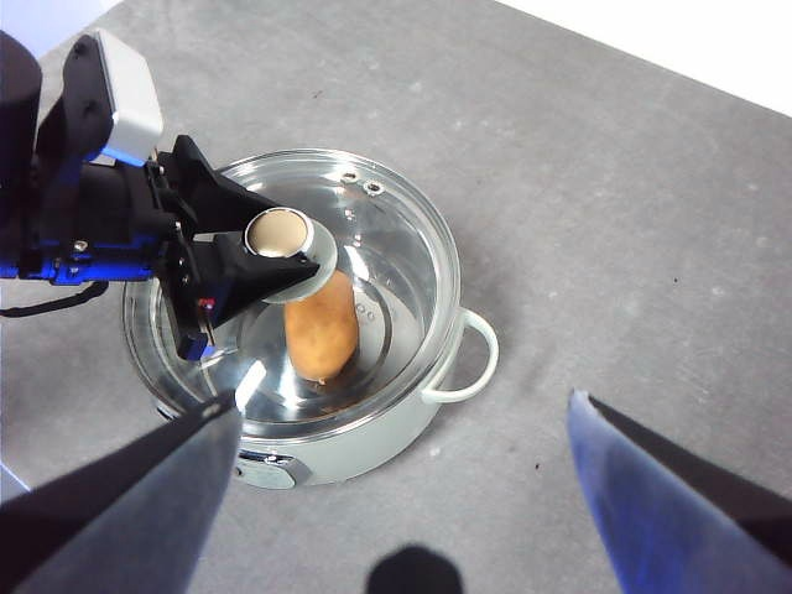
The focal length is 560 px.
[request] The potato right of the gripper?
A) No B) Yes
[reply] A
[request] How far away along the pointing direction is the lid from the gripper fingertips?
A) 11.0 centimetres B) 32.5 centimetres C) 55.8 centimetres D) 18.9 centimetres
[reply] B
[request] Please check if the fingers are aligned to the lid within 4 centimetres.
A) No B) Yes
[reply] A
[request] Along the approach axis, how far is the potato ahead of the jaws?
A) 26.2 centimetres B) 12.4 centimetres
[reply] A
